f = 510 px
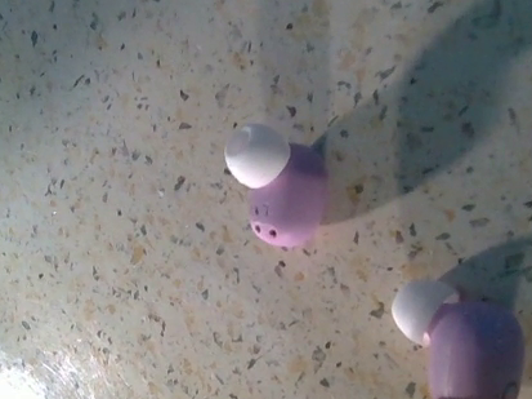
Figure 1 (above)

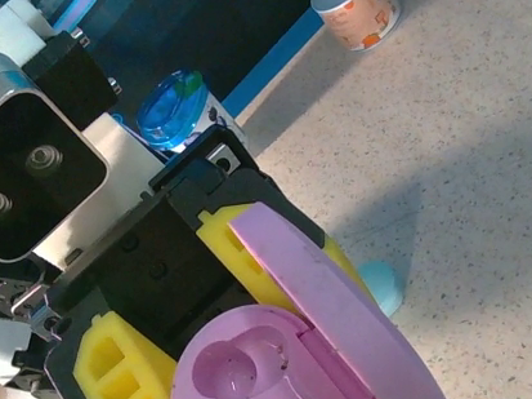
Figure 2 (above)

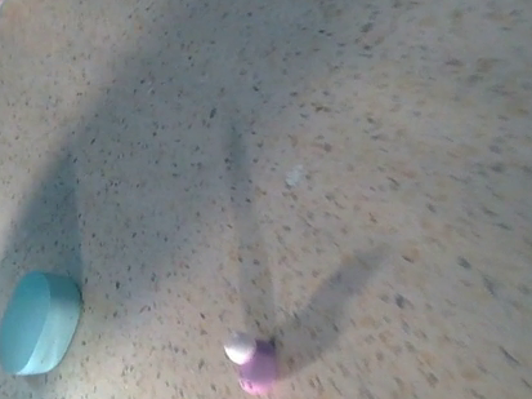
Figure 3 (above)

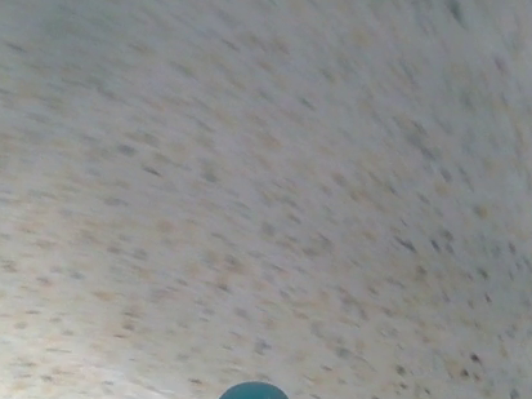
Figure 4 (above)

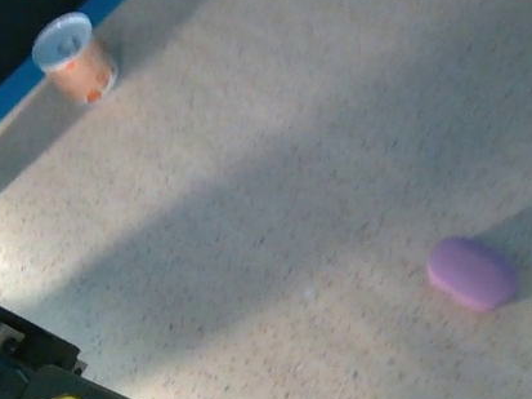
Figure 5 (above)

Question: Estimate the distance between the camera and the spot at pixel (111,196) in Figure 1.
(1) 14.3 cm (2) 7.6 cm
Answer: 1

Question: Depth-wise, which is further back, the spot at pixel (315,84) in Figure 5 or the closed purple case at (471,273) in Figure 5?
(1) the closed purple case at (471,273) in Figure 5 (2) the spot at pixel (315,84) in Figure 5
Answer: 2

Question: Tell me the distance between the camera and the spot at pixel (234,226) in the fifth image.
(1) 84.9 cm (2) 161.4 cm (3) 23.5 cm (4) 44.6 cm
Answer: 4

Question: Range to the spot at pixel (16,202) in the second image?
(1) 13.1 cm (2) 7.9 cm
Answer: 1

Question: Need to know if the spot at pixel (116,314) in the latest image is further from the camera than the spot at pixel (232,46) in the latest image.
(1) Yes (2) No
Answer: 2

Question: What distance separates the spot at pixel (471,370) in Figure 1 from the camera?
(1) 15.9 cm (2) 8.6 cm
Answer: 2

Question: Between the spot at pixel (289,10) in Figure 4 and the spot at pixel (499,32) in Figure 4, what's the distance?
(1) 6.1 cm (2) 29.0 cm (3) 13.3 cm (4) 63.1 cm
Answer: 1

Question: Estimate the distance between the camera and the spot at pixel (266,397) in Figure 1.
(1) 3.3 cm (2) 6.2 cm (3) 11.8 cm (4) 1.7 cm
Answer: 3

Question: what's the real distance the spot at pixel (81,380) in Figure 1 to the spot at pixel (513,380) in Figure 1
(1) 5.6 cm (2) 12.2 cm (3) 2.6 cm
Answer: 2

